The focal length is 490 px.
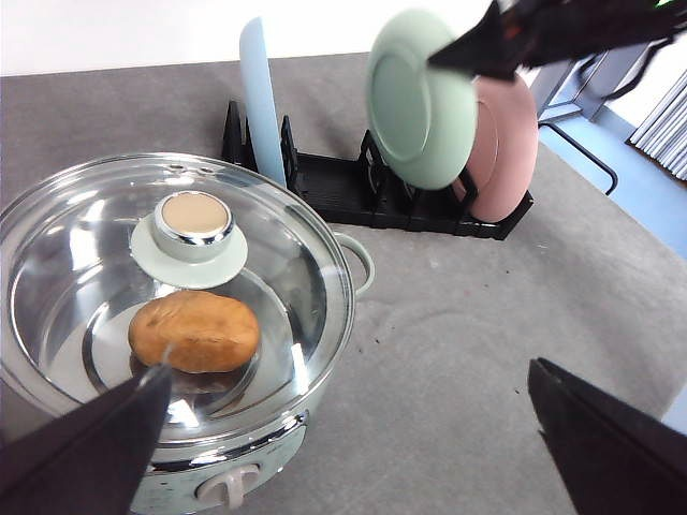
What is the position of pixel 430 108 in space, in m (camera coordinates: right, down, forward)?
(0.073, -0.147, 0.484)

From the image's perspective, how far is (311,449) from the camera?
0.425 metres

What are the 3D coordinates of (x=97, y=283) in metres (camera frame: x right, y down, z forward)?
(-0.214, 0.022, 0.403)

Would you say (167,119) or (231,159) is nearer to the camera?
(231,159)

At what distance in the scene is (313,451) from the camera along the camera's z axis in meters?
0.425

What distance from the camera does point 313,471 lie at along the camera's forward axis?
0.413 meters

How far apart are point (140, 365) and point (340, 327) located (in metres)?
0.169

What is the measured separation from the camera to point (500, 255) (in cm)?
69.8

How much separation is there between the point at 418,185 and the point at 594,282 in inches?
13.47

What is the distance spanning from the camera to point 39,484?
0.072m

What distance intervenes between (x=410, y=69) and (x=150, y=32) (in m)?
0.431

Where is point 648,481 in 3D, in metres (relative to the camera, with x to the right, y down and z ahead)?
(0.045, 0.035, 0.076)

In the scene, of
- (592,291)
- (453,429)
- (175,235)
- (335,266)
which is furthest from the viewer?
(592,291)

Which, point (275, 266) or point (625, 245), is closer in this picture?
point (275, 266)

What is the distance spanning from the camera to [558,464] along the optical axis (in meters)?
0.101

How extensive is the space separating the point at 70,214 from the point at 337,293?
0.204 metres

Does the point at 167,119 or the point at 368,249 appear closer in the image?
the point at 368,249

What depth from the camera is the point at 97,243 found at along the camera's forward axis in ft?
1.258

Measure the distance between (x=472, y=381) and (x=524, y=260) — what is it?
0.828 feet

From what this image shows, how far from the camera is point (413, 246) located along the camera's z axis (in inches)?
25.71

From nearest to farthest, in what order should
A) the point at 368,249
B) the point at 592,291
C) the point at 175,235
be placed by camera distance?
the point at 175,235
the point at 368,249
the point at 592,291

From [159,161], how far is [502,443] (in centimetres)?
41.5

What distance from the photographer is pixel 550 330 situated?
0.625 m
